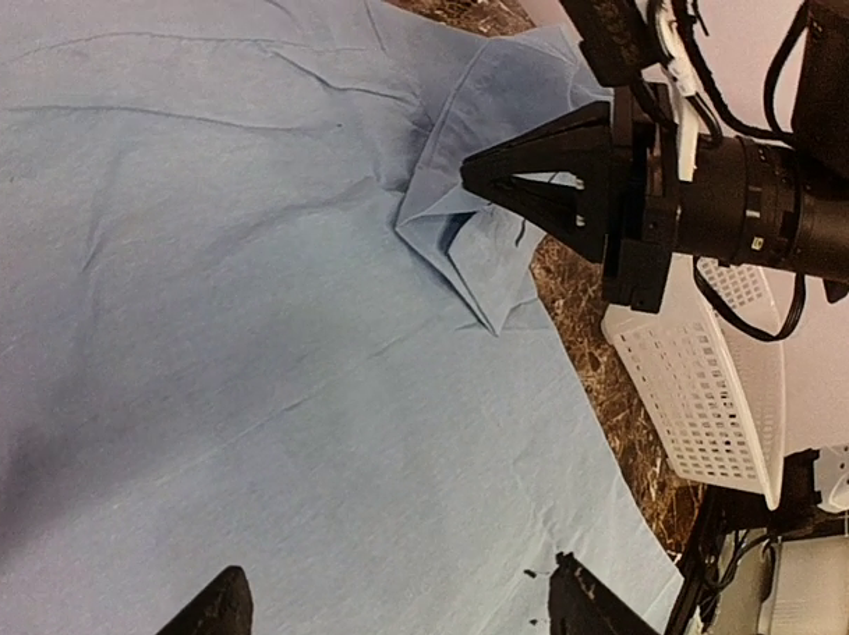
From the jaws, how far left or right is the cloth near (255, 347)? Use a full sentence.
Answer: The left/right gap between the gripper fingers and the cloth near (255, 347) measures 0.059 m to the left.
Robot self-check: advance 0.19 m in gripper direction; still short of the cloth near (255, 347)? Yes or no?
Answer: No.
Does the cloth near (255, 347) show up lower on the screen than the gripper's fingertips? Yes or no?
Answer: No.
